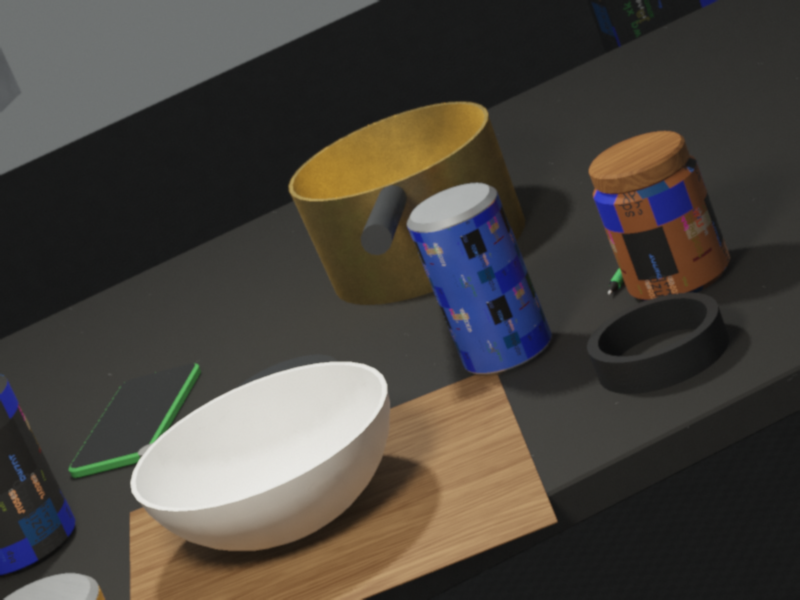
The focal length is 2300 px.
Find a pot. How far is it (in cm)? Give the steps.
Pixel: (383, 165)
Endpoints: (315, 247), (504, 161)
Apparent size = sqrt((504 - 315)**2 + (247 - 161)**2) = 208 px
Physical size ~ 16.5 cm
Distance = focal length * physical size / apparent size = 2300 * 16.5 / 208 = 182.5 cm
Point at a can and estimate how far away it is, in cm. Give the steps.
Pixel: (480, 279)
Endpoints: (445, 191), (516, 369)
Apparent size = sqrt((516 - 445)**2 + (369 - 191)**2) = 192 px
Physical size ~ 13.3 cm
Distance = focal length * physical size / apparent size = 2300 * 13.3 / 192 = 159.3 cm
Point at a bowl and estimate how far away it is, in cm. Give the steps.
Pixel: (266, 454)
Endpoints: (156, 519), (389, 403)
Apparent size = sqrt((389 - 156)**2 + (519 - 403)**2) = 260 px
Physical size ~ 16.5 cm
Distance = focal length * physical size / apparent size = 2300 * 16.5 / 260 = 146.0 cm
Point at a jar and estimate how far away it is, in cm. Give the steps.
Pixel: (658, 216)
Endpoints: (630, 138), (684, 292)
Apparent size = sqrt((684 - 630)**2 + (292 - 138)**2) = 163 px
Physical size ~ 11.6 cm
Distance = focal length * physical size / apparent size = 2300 * 11.6 / 163 = 163.7 cm
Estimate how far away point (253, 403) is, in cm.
158.3
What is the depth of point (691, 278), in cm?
159.3
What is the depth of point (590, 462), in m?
1.433
